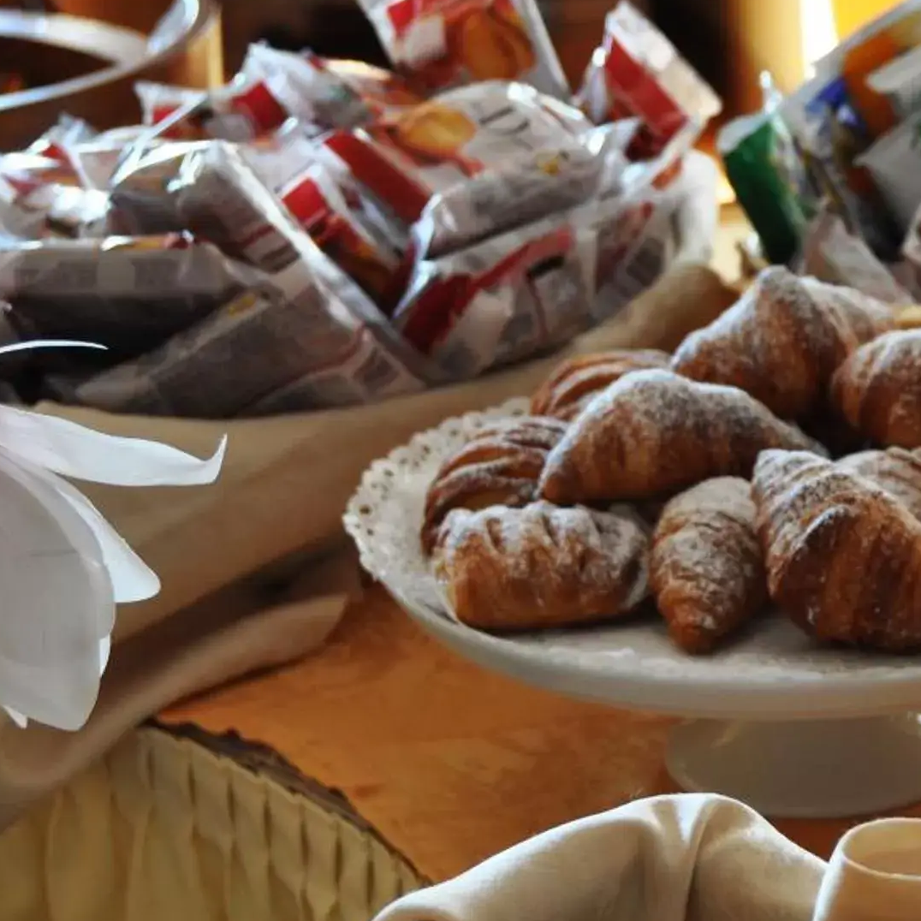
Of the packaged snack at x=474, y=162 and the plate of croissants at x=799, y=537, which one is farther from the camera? The packaged snack.
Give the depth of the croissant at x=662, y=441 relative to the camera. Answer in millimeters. 1321mm.
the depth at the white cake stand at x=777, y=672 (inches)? 47.9in.
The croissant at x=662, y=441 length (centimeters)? 9.7cm.
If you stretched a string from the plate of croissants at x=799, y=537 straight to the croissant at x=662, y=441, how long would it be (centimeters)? 10.3cm.
